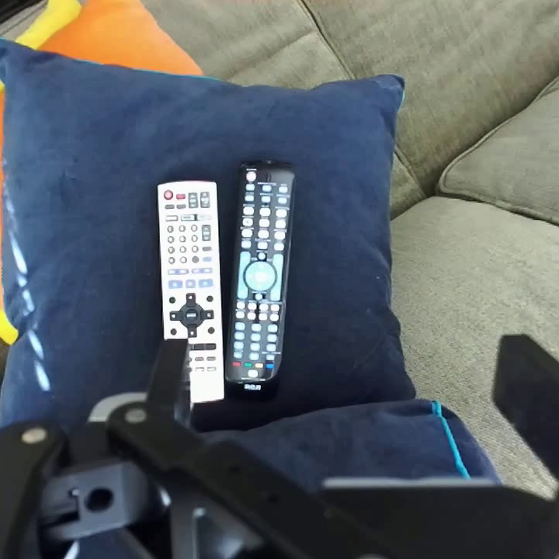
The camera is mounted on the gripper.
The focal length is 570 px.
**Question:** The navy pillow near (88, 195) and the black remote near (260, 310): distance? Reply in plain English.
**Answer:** The segment joining the navy pillow near (88, 195) and the black remote near (260, 310) has a length of 181 millimeters.

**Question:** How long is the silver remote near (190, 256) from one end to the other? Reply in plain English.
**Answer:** From one end to the other, the silver remote near (190, 256) is roughly 191 millimeters.

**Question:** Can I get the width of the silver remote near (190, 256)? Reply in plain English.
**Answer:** The real-world width of the silver remote near (190, 256) is close to 50 millimeters.

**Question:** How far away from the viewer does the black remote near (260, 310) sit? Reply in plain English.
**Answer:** Looking through the camera, the black remote near (260, 310) is about 481 millimeters away.

